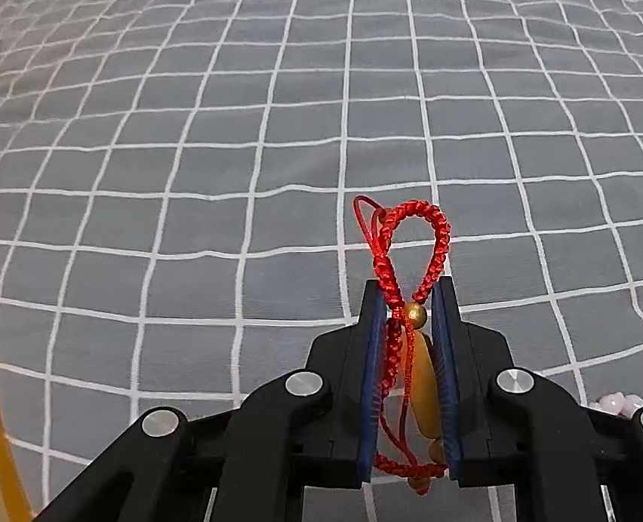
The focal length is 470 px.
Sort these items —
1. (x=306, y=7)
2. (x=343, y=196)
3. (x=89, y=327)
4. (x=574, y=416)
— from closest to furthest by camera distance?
(x=574, y=416), (x=89, y=327), (x=343, y=196), (x=306, y=7)

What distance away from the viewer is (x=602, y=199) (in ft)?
0.75

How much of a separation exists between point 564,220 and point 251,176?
174mm

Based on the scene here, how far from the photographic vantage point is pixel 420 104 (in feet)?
0.91

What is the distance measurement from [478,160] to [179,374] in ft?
0.64

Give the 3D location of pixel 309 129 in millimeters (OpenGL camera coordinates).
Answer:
(-9, 78, -269)

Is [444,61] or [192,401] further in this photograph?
[444,61]

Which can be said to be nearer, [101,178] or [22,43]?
[101,178]

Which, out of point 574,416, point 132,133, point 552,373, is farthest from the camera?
point 132,133

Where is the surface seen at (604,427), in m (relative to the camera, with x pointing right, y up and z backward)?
(0.046, -0.030, -0.064)

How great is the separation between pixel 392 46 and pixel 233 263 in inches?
8.05

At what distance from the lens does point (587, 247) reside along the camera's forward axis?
0.706ft

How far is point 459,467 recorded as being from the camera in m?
0.07

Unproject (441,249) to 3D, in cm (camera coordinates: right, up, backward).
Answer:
(3.4, 0.3, -12.9)

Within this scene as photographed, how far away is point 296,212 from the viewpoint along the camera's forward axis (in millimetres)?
238

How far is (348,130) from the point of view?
26.7cm

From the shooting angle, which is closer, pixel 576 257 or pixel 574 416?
pixel 574 416

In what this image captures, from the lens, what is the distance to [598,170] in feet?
0.79

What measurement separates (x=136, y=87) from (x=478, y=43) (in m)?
0.26

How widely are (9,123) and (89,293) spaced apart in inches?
7.58

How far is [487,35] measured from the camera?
0.32 m

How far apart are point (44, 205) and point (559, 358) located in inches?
11.55

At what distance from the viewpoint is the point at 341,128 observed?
0.27 metres
